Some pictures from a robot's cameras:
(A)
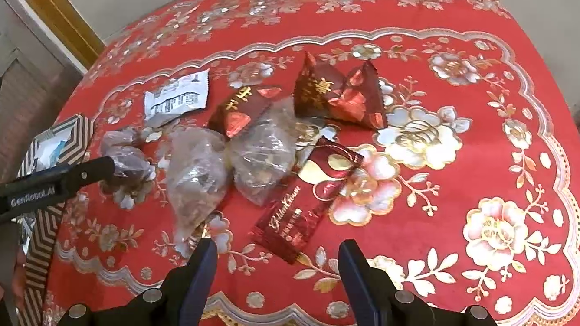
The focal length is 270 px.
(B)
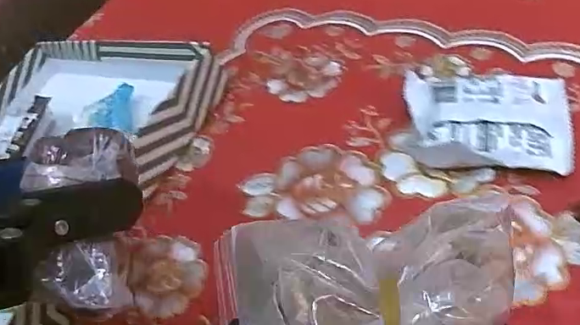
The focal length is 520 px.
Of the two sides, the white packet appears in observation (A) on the left.
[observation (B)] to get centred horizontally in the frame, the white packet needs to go left.
